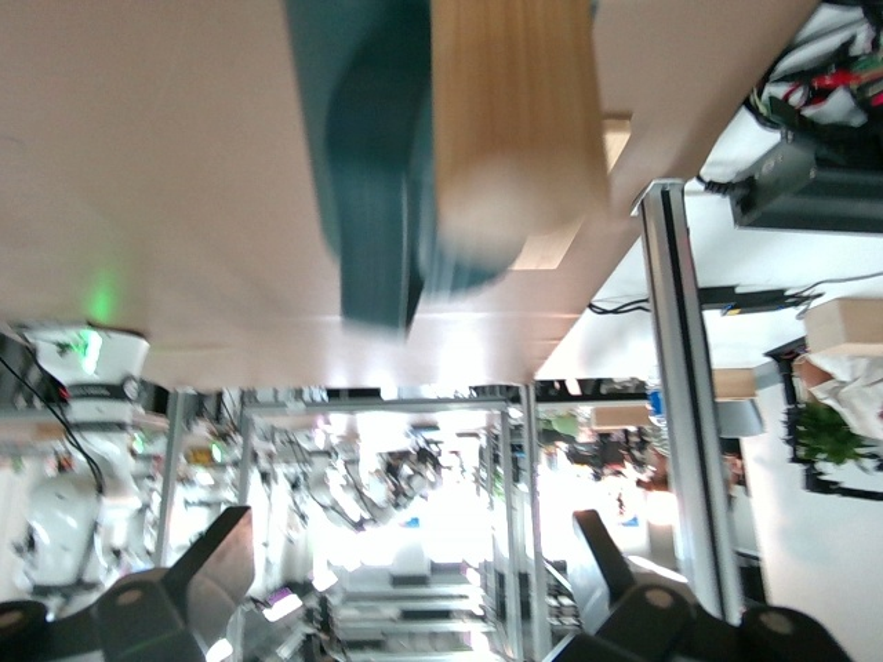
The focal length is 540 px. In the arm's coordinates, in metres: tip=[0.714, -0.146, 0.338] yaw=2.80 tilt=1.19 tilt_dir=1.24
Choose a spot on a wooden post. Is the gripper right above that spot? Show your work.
Wooden post: pixel (518, 124)
Where the gripper would land: (403, 193)
Error right in the picture: about 0.029 m
Error up in the picture: about 0.090 m
Picture right, in the arm's axes = (cos(yaw), sin(yaw)) = (cos(2.80), sin(2.80)) = (-0.942, 0.335)
Picture up, in the arm's axes = (-sin(yaw), cos(yaw)) = (-0.335, -0.942)
Move = error right * picture right + error up * picture up = 0.029 * (-0.942, 0.335) + 0.090 * (-0.335, -0.942) = (-0.057, -0.075) m
New position = tip + move = (0.714, -0.146) + (-0.057, -0.075) = (0.657, -0.221) m
Distance to move = sqrt((-0.057)^2 + (-0.075)^2) = 0.094 m
Lined up (within 0.02 m)? 0.094 >= 0.02, so no
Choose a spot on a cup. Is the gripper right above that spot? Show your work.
Cup: pixel (364, 166)
Where the gripper would land: (403, 193)
Error right in the picture: about -0.013 m
Error up in the picture: about 0.004 m
Picture right, in the arm's axes = (cos(yaw), sin(yaw)) = (cos(2.80), sin(2.80)) = (-0.942, 0.335)
Picture up, in the arm's axes = (-sin(yaw), cos(yaw)) = (-0.335, -0.942)
Move = error right * picture right + error up * picture up = -0.013 * (-0.942, 0.335) + 0.004 * (-0.335, -0.942) = (0.011, -0.008) m
New position = tip + move = (0.714, -0.146) + (0.011, -0.008) = (0.725, -0.154) m
Distance to move = sqrt(0.011^2 + (-0.008)^2) = 0.014 m
Lined up (within 0.02 m)? 0.014 < 0.02, so yes
